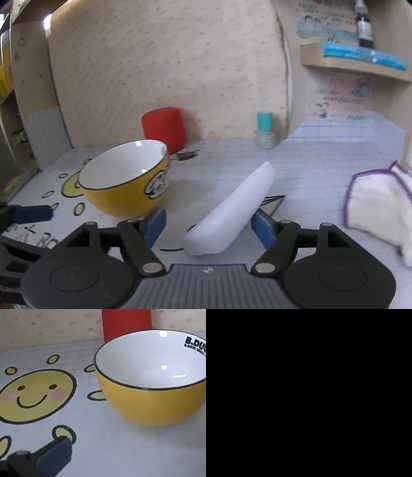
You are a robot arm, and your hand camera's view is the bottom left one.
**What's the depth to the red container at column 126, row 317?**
Depth: 30.6 cm.

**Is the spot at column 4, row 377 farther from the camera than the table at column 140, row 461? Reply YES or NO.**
YES

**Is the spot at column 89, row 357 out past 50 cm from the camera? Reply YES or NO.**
NO

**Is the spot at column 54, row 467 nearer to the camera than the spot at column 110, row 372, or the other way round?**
The spot at column 54, row 467.

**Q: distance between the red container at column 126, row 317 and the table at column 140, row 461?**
They're about 20.5 cm apart.

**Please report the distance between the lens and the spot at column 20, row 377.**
Maybe 32.9 cm.

